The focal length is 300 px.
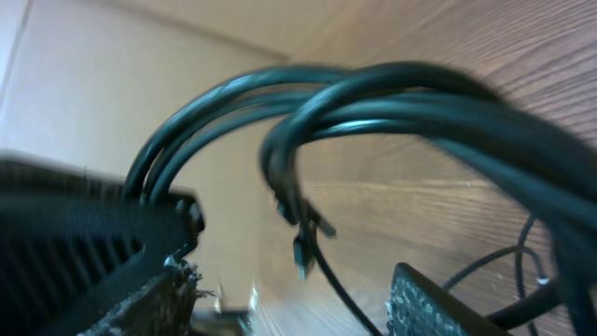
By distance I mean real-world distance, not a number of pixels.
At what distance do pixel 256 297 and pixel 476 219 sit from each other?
0.735 meters

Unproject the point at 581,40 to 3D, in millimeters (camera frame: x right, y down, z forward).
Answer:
(222, -98, 234)

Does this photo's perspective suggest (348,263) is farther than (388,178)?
Yes

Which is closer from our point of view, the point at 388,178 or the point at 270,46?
the point at 388,178

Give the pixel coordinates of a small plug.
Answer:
(300,245)

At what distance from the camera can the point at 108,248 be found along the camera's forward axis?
0.299 feet

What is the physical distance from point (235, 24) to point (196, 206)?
77.2 centimetres

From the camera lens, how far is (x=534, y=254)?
24.2 centimetres

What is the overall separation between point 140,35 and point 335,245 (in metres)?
0.721

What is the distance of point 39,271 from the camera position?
3.49 inches

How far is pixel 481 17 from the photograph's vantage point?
12.57 inches

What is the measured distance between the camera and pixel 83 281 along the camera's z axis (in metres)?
0.092

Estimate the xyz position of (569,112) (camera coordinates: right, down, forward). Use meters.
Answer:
(0.213, -0.042, 0.234)

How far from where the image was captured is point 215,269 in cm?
85.3

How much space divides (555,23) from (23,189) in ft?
1.193

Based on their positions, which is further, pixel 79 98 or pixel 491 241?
pixel 79 98

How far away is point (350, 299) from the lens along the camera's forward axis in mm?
441

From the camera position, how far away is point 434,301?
69 millimetres
